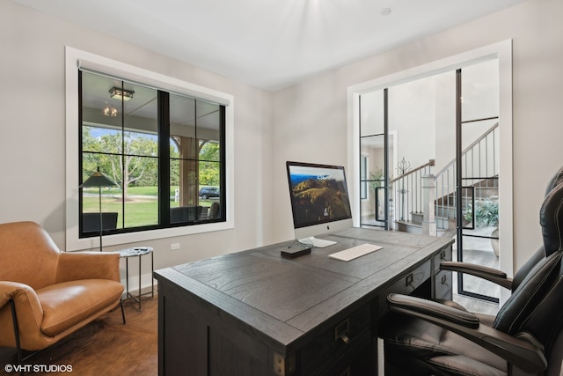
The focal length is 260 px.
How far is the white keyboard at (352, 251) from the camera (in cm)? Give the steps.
Opposite edges: (328, 256), (382, 247)
True span ≈ 32.4 cm
Span in pixels = √((382 - 328)² + (256 - 247)²) = 55 px
Depth = focal length · true span / span in pixels = 260 · 32.4 / 55 = 153.2 cm
